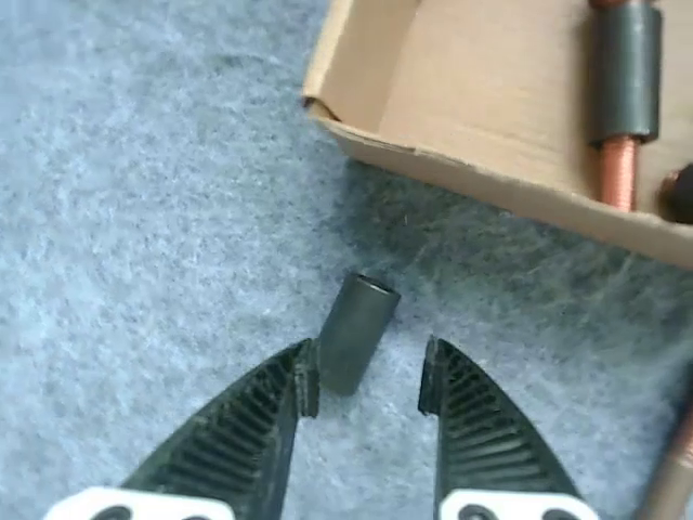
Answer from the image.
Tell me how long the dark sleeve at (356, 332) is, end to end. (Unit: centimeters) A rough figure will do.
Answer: 4
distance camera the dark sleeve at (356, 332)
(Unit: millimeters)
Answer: 144
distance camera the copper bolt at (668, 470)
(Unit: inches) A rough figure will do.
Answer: 5
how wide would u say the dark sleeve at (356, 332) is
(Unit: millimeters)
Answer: 17
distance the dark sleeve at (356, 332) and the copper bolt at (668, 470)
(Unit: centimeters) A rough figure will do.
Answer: 9
